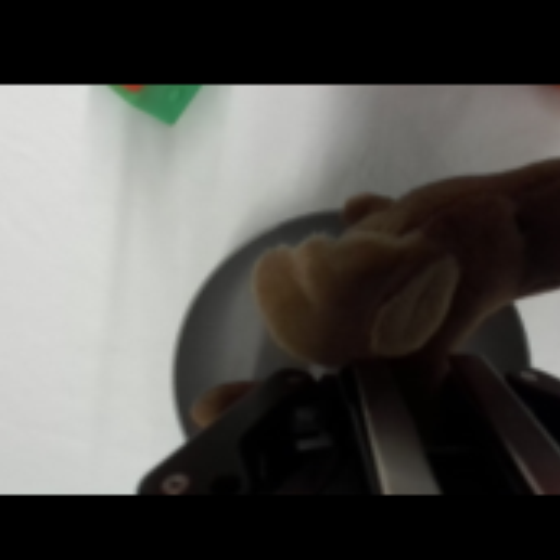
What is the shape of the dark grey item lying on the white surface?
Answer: It is round.
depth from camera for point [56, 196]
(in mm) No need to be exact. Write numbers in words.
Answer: Two hundred fifty-seven millimetres.
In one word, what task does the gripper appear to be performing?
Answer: Grasping
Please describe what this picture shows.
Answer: A robotic gripper is positioned at a brown plush toy over a round, dark grey object on a white surface, with part of a green item visible at the upper left.
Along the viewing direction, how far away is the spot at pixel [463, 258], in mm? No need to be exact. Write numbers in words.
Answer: One hundred thirteen millimetres.
